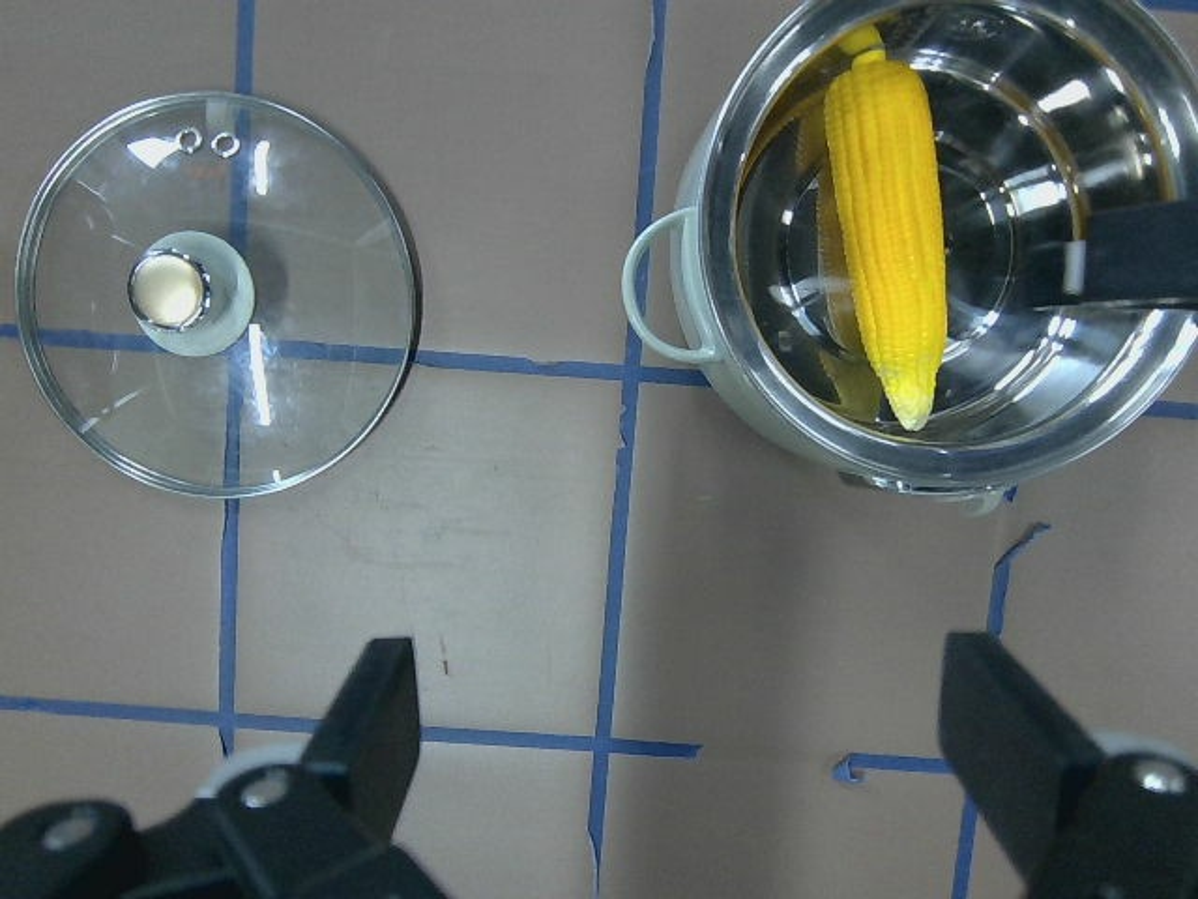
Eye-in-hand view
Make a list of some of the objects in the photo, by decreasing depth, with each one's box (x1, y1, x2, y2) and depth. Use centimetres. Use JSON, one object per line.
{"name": "glass pot lid", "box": [17, 92, 419, 498], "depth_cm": 47.2}
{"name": "silver metal pot", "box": [623, 0, 1198, 496], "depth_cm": 43.3}
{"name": "yellow corn cob", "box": [825, 26, 947, 431], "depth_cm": 42.7}

